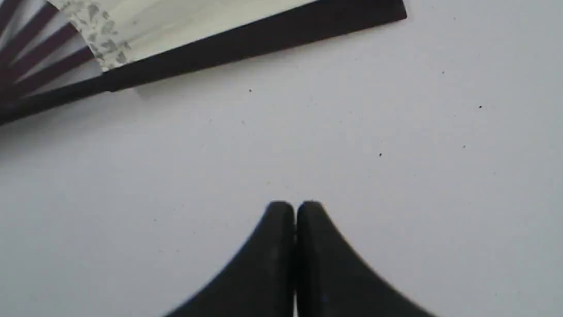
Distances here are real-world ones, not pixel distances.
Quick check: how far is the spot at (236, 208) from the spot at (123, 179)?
About 7.5 centimetres apart.
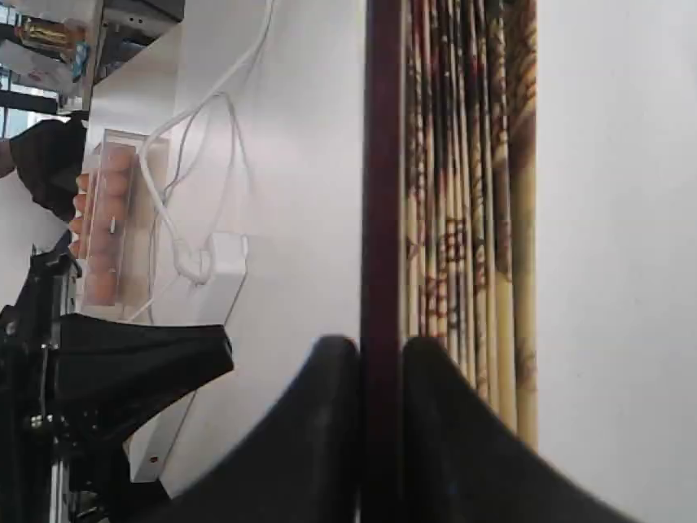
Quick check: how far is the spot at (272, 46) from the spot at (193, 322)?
About 28.9 centimetres apart.
